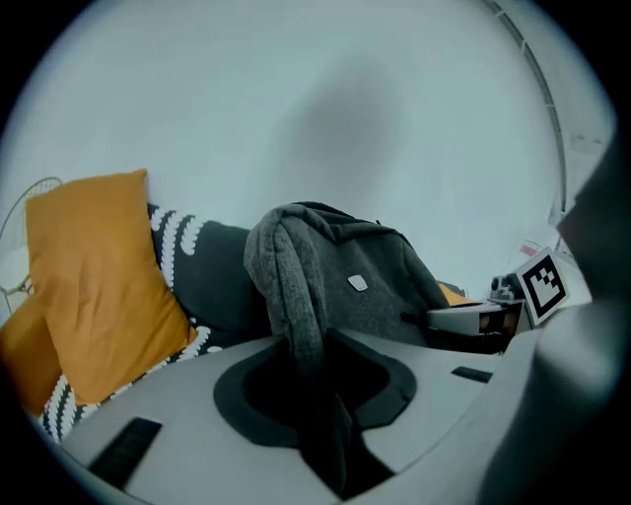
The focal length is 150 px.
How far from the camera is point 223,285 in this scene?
0.350 m

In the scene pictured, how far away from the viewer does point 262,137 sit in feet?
0.951

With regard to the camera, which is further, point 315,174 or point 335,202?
point 335,202

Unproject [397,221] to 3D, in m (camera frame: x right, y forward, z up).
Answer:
(0.250, 0.416, 0.097)

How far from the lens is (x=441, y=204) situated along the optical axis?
0.402 metres

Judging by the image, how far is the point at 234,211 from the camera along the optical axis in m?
0.358

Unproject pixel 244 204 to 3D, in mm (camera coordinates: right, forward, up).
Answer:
(-186, 354, 126)

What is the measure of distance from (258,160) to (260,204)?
110 mm

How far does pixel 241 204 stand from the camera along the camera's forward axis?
0.353 metres

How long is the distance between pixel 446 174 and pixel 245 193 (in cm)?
61.1

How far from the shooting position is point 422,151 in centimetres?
32.6

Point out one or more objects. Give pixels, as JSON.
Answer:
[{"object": "grey shoulder strap", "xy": [291, 287]}]

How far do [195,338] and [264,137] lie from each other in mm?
568

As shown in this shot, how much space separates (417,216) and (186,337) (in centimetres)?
76.7

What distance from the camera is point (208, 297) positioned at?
1.135 feet

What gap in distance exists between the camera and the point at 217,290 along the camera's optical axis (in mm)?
349

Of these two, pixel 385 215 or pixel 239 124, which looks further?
pixel 385 215
